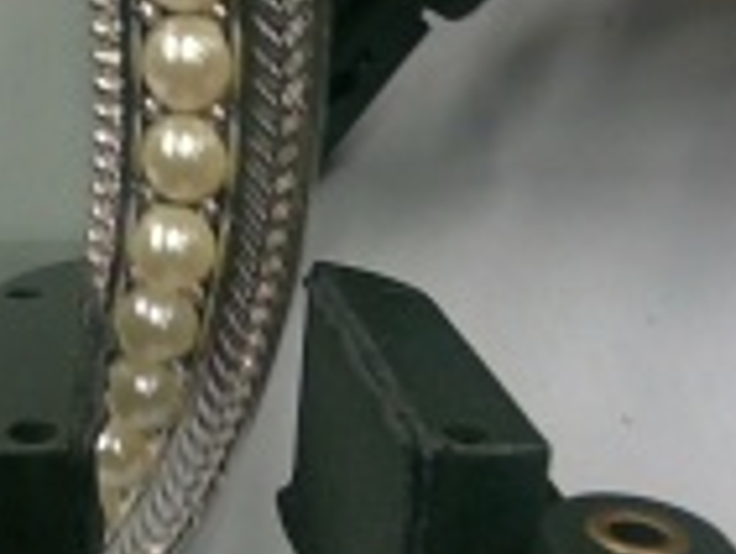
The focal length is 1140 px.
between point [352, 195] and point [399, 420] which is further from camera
Point [352, 195].
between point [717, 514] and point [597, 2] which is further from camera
Point [597, 2].
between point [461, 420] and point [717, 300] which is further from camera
Point [717, 300].
